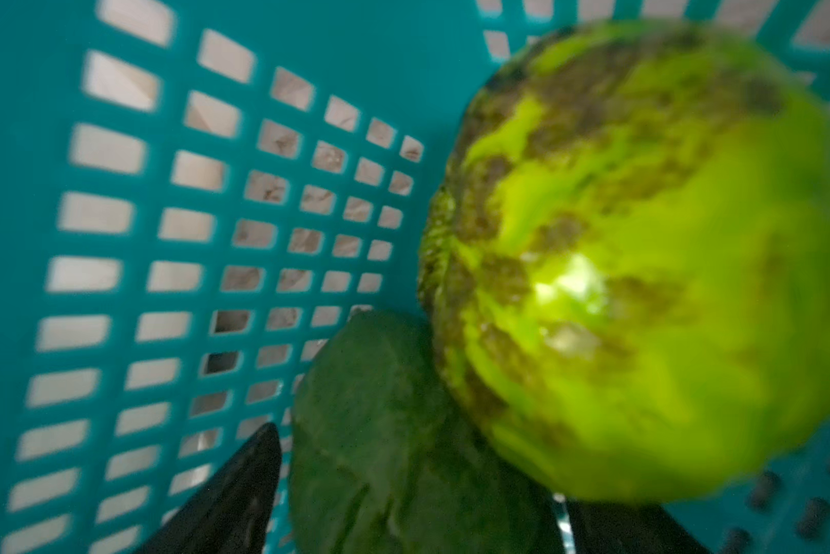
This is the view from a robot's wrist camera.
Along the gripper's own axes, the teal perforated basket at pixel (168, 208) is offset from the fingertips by 0.049 m left, 0.062 m up and 0.003 m forward.
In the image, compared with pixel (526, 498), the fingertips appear higher.
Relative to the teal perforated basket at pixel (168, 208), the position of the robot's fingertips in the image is lower.
